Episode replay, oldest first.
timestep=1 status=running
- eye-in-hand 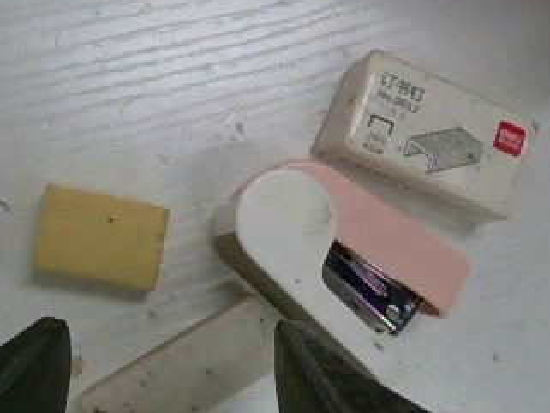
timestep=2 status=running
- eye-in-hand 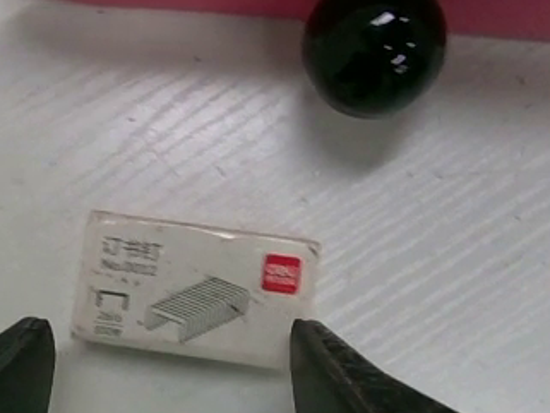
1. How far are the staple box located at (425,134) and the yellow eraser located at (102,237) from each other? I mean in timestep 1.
0.092m
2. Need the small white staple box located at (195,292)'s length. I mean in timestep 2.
0.057m
